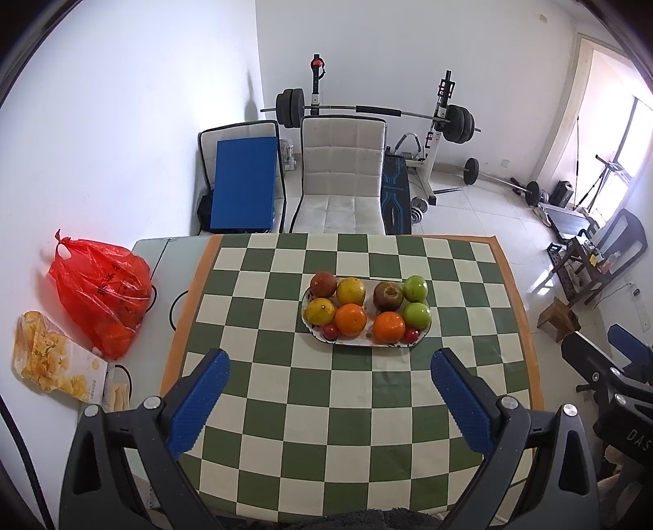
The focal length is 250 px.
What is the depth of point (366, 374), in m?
0.456
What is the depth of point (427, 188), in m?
1.967
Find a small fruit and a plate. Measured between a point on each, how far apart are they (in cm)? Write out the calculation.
Small fruit: at (350, 321), depth ≈ 46.3 cm
Plate: at (363, 339), depth ≈ 48.4 cm
Difference across the image ≈ 5.1 cm
Depth difference = 48.4 - 46.3 = 2.1 cm
Straight-line distance = √(difference across the image² + depth difference²) = √(5.1² + 2.1²) = 5.5 cm
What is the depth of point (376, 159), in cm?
107.7
